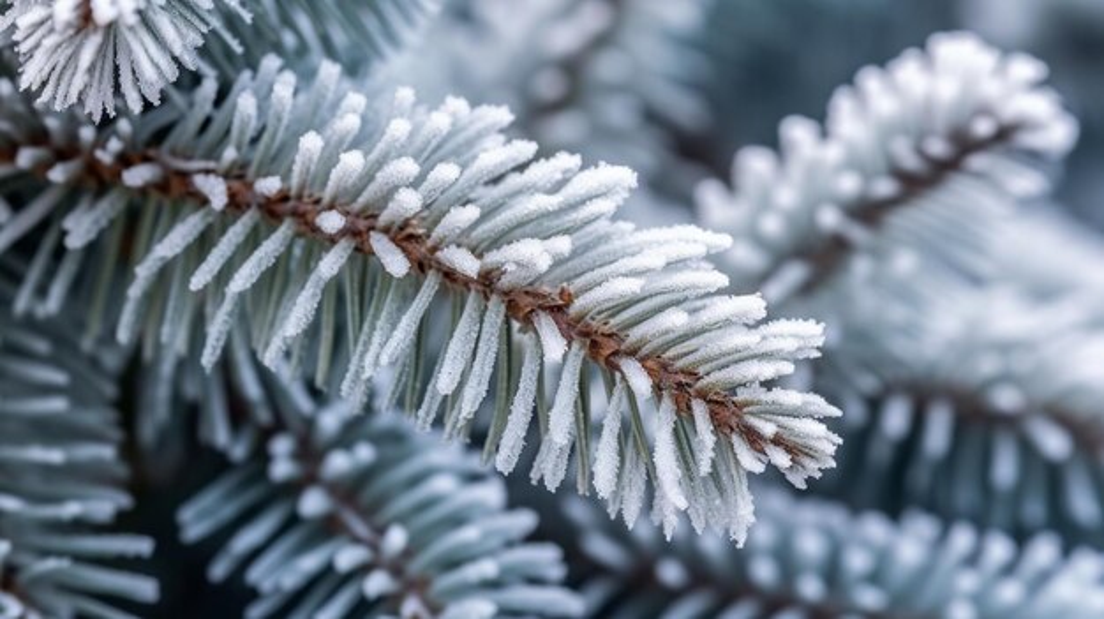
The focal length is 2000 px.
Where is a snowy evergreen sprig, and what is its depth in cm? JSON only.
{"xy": [893, 166], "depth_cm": 35.8}
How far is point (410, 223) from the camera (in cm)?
28.0
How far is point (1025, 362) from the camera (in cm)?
37.1
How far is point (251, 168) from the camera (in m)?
0.290
